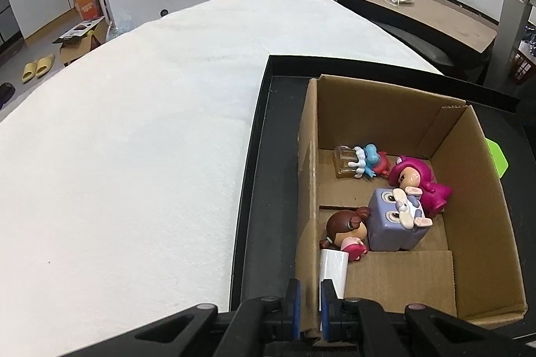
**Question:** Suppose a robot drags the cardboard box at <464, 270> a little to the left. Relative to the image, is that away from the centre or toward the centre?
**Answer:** toward the centre

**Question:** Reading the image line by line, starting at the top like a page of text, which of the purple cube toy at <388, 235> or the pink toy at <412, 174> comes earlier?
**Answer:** the pink toy

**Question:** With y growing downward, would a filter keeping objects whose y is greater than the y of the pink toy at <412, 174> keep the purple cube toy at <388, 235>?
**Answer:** yes

